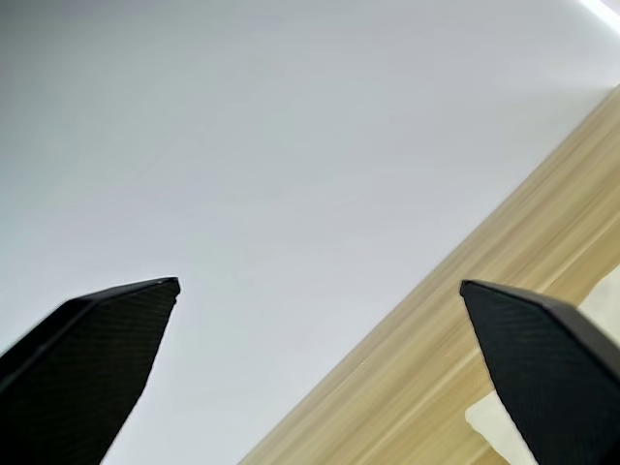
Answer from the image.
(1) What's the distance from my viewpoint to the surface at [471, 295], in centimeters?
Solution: 9.1 cm
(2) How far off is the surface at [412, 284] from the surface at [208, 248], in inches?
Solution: 16.9 in
